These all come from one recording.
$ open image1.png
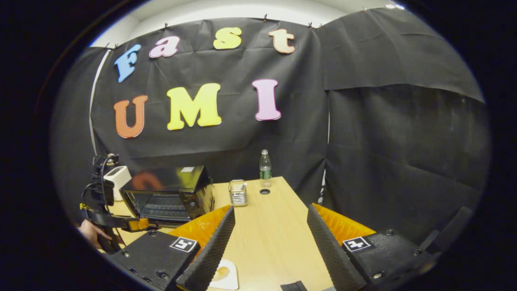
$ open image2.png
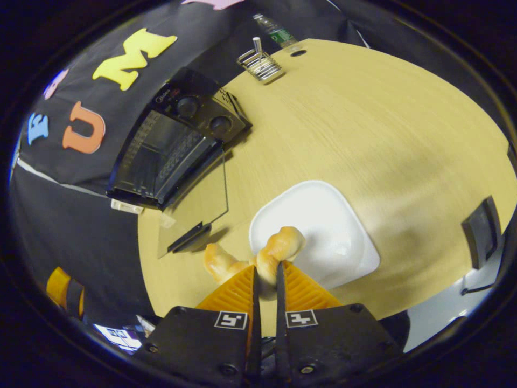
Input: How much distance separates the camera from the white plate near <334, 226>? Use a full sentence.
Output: The distance between the camera and the white plate near <334, 226> comes out to 18.5 centimeters.
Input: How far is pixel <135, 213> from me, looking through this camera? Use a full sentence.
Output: Seen from the camera, pixel <135, 213> lies at a depth of 75.9 centimeters.
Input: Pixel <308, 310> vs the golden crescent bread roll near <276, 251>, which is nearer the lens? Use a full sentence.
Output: Depth-wise, of pixel <308, 310> and the golden crescent bread roll near <276, 251>, the nearer is pixel <308, 310>.
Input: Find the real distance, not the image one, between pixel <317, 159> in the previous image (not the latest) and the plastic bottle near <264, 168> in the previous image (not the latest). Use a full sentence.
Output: The real-world distance between pixel <317, 159> in the previous image (not the latest) and the plastic bottle near <264, 168> in the previous image (not the latest) is approximately 49.5 centimeters.
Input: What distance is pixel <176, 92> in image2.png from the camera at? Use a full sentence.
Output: Pixel <176, 92> in image2.png appears at a camera distance of 19.5 centimeters.
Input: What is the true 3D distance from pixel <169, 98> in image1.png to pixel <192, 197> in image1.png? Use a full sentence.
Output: The 3D distance between pixel <169, 98> in image1.png and pixel <192, 197> in image1.png comes to 74.3 centimeters.
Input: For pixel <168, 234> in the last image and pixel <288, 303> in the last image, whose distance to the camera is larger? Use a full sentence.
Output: Ranking pixel <168, 234> in the last image and pixel <288, 303> in the last image by depth, the farther comes out as pixel <168, 234> in the last image.
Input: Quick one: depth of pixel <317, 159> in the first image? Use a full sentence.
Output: Relative to the camera, pixel <317, 159> in the first image sits at a depth of 105.2 centimeters.
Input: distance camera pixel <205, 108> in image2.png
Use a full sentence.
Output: Along the camera's viewing axis, pixel <205, 108> in image2.png is 24.4 centimeters out.
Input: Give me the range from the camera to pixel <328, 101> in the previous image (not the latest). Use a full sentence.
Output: The camera depth at pixel <328, 101> in the previous image (not the latest) is 94.7 centimeters.
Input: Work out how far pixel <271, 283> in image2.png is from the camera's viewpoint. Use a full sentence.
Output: The distance from the camera to pixel <271, 283> in image2.png is 12.0 centimeters.
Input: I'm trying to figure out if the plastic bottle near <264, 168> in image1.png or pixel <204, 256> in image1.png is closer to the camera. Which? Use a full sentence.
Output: Of the plastic bottle near <264, 168> in image1.png and pixel <204, 256> in image1.png, the shallower in depth is pixel <204, 256> in image1.png.
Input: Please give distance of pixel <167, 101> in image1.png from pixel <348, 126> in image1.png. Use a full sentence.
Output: The actual distance between pixel <167, 101> in image1.png and pixel <348, 126> in image1.png is close to 117.1 centimeters.
